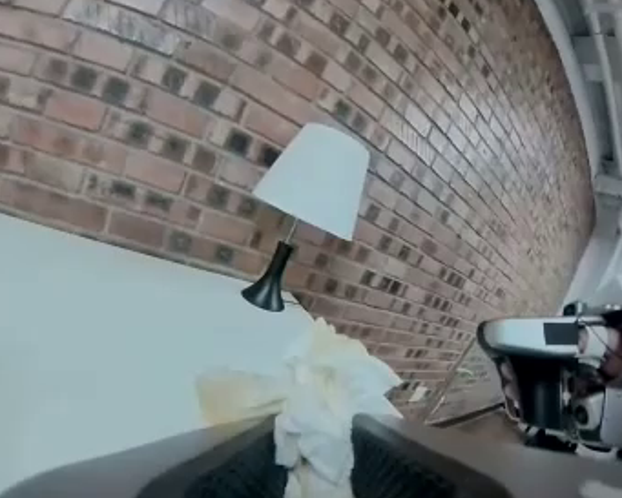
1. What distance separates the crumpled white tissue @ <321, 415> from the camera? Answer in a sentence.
It's 0.095 metres away.
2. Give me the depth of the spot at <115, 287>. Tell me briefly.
About 0.362 metres.
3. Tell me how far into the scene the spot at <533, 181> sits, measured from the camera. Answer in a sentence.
The depth is 1.199 metres.
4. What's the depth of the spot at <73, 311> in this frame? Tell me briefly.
Approximately 0.266 metres.
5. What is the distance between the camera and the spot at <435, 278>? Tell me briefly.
Roughly 1.011 metres from the viewpoint.
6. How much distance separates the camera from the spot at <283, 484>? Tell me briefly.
About 0.087 metres from the camera.
